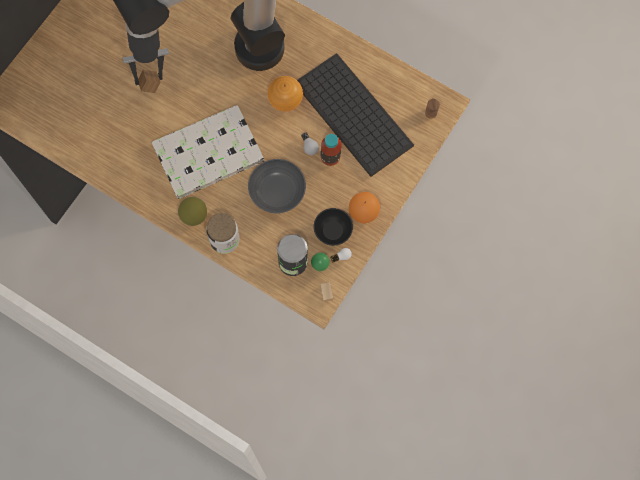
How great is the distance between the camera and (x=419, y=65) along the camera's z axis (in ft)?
11.325

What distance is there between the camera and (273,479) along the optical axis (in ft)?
9.998

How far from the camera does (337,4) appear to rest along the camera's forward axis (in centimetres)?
351.6

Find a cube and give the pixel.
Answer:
(149,81)

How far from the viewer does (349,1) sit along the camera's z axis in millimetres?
3520

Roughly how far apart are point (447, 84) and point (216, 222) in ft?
4.688

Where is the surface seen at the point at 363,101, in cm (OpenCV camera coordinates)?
(10.4, -33.2, 244.5)

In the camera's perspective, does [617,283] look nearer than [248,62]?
No

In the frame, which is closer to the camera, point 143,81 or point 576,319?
point 143,81

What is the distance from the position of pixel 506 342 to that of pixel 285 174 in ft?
3.701

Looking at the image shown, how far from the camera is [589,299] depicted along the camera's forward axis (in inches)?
126.82

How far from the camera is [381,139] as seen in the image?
7.919 feet

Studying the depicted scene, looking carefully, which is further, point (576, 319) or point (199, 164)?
point (576, 319)

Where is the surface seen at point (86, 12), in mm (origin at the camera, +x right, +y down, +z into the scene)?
(-576, -562, 2521)

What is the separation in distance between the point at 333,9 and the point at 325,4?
1.32 inches

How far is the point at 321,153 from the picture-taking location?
7.794ft

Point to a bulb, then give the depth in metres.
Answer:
(309,144), 2.387 metres

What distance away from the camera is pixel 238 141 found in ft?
7.892

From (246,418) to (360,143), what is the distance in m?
1.081
